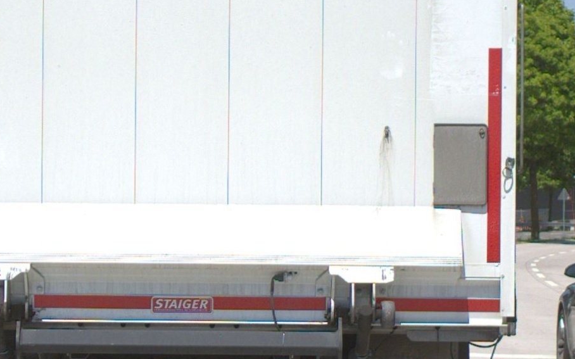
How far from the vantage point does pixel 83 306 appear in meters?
8.03

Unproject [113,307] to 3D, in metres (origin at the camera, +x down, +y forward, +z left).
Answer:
(0.48, 8.19, 0.66)

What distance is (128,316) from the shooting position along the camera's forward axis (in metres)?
7.99

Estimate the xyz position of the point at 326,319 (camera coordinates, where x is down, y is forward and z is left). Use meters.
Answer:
(0.51, 8.00, -0.14)

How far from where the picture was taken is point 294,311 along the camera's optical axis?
7997 mm

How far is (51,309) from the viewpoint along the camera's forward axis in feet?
26.2

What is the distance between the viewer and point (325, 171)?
8.33 metres

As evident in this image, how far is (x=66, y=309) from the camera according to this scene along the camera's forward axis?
7.99m

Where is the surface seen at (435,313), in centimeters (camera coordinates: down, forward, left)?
(49, 797, -54)

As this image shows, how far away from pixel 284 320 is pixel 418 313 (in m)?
0.50

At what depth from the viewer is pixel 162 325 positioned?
8.17 meters

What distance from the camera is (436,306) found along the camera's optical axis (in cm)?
800

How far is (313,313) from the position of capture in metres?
7.95
